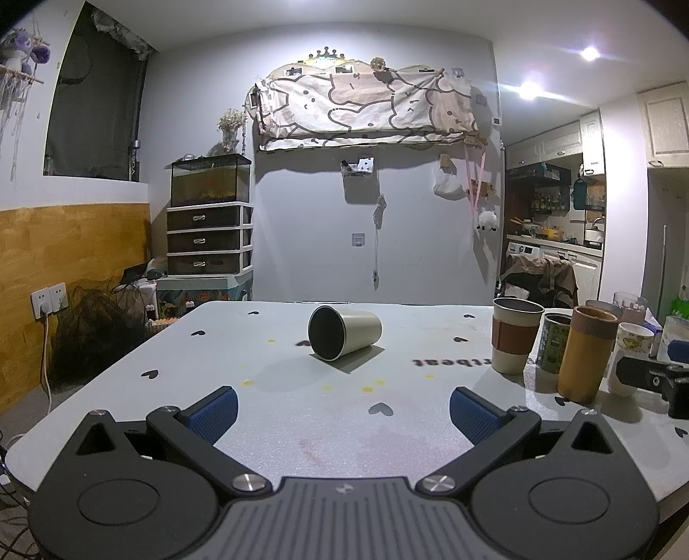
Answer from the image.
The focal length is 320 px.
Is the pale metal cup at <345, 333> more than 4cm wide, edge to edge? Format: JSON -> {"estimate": true}
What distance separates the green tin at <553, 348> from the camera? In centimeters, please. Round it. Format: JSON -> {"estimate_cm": 42}
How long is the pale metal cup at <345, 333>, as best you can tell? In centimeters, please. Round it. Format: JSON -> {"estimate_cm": 11}
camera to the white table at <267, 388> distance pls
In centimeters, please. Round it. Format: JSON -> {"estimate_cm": 40}
